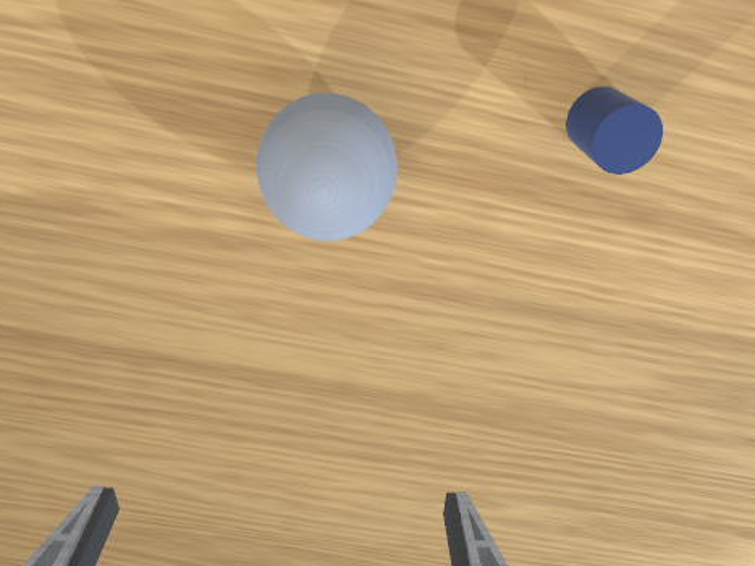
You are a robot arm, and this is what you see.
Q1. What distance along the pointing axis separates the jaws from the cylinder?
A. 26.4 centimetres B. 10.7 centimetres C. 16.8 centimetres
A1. C.

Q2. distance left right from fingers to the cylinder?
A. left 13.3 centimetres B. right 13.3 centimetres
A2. B.

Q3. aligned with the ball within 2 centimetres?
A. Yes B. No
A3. B.

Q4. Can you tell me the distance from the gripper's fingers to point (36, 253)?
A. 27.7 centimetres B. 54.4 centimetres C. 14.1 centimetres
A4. A.

